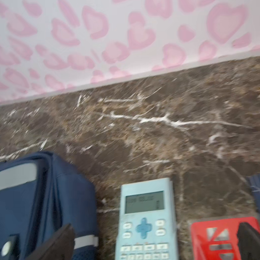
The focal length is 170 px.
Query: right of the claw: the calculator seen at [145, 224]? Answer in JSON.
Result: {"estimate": false}
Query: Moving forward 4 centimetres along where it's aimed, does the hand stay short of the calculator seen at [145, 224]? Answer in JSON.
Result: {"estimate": true}
